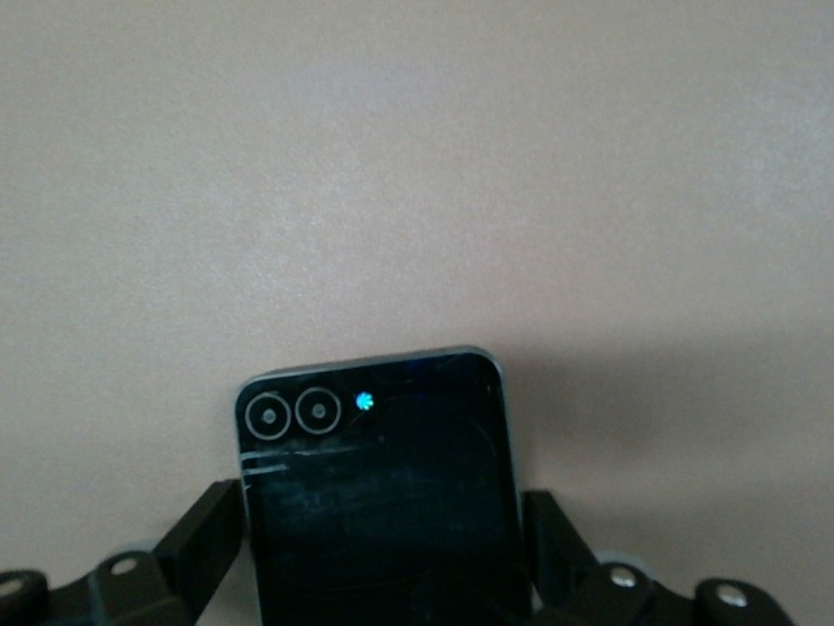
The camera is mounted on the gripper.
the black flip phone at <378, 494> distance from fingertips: 35 millimeters.
